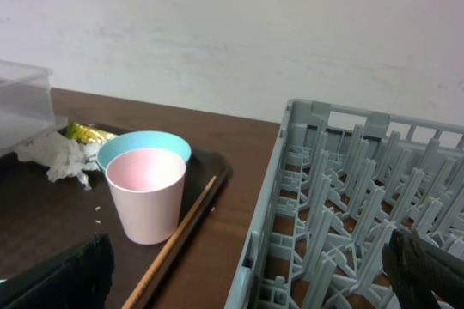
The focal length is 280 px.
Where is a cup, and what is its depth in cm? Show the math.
Location: (146, 171)
Edge pixels: (145, 148), (145, 244)
Apparent size = 244 - 148 = 96 px
True size ≈ 9.9 cm
Distance from the camera = focal length * true size / apparent size = 280 * 9.9 / 96 = 28.9 cm
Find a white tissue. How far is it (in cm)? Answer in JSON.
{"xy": [56, 151], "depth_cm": 37.5}
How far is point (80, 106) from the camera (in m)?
0.60
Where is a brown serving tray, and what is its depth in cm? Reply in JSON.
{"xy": [35, 215], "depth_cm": 31.3}
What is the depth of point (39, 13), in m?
0.60
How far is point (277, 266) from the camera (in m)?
0.28
